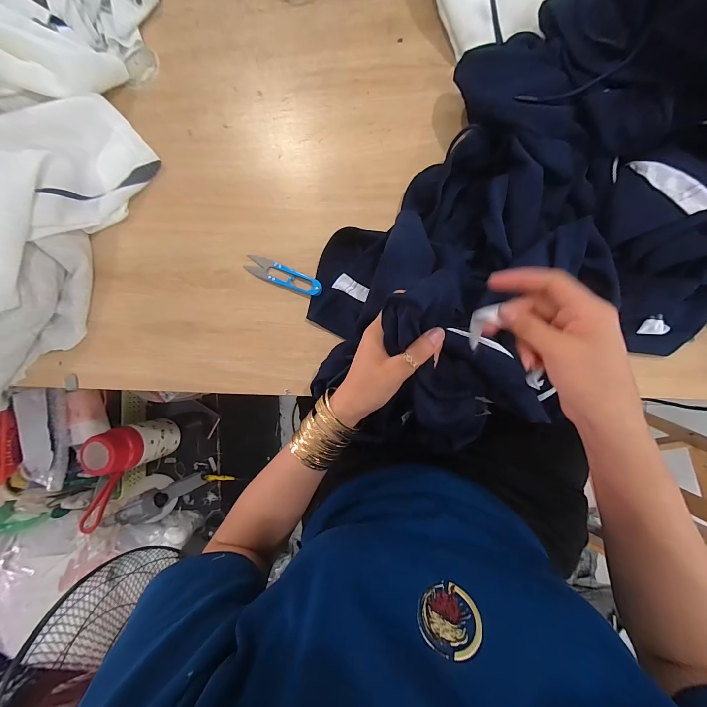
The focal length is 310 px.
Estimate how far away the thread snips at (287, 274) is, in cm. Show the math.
Opposite edges: (244, 265), (320, 294)
True size ≈ 11.4 cm
Apparent size = sqrt((320 - 244)^2 + (294 - 265)^2) = 81 px
Depth = focal length * true size / apparent size = 310 * 11.4 / 81 = 43.6 cm
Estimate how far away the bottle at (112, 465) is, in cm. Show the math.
Opposite edges: (78, 526), (179, 428)
True size ≈ 33.3 cm
Apparent size = sqrt((179 - 78)^2 + (526 - 428)^2) = 141 px
Depth = focal length * true size / apparent size = 310 * 33.3 / 141 = 73.2 cm
